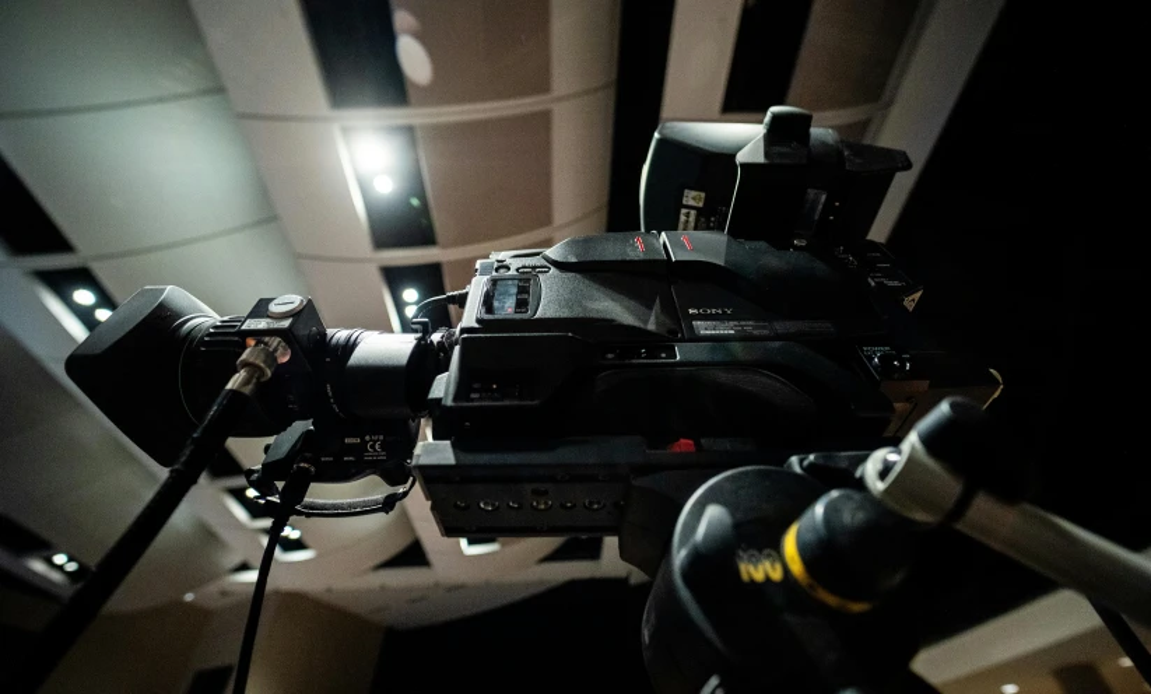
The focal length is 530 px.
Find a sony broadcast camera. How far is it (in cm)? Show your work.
Position in the image: (592, 344)
Opposite edges: (116, 421), (920, 288)
Size in the image = sqrt((920 - 116)^2 + (421 - 288)^2) = 815 px
Physical size ≈ 55.9 cm
Distance = focal length * physical size / size in the image = 530 * 55.9 / 815 = 36.4 cm
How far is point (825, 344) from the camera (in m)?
0.351
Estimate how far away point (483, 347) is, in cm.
33.7
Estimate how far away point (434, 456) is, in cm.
31.7
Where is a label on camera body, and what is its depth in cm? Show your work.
Position in the image: (764, 329)
Opposite edges: (692, 328), (835, 330)
Size in the image = sqrt((835 - 692)^2 + (330 - 328)^2) = 143 px
Physical size ≈ 9.5 cm
Distance = focal length * physical size / size in the image = 530 * 9.5 / 143 = 35.2 cm
